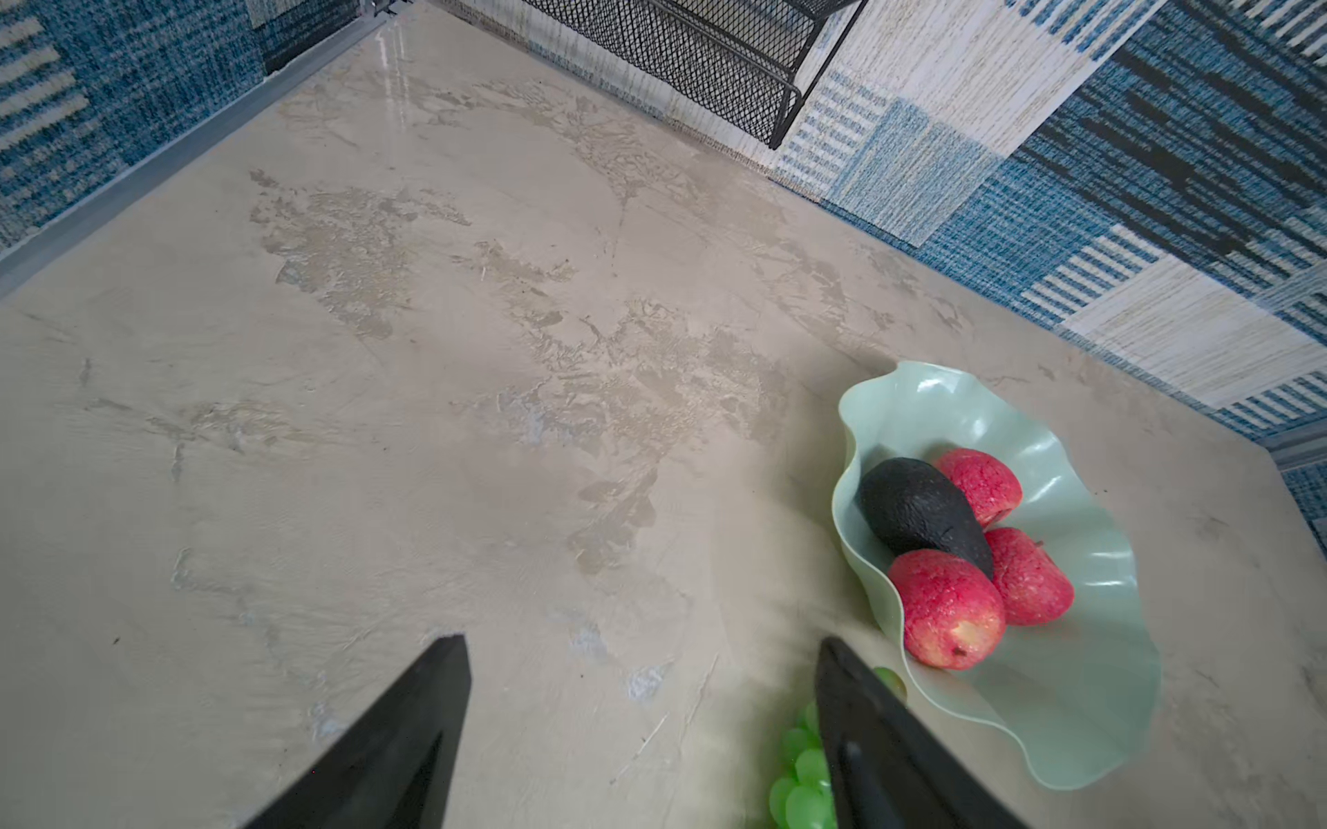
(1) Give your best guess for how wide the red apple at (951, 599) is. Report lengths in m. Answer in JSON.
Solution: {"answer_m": 0.051}
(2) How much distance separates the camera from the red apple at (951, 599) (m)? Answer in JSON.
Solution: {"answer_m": 0.240}
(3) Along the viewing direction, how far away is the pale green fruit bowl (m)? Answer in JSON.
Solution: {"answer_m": 0.275}
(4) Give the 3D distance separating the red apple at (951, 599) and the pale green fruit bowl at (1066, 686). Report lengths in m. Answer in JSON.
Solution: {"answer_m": 0.116}
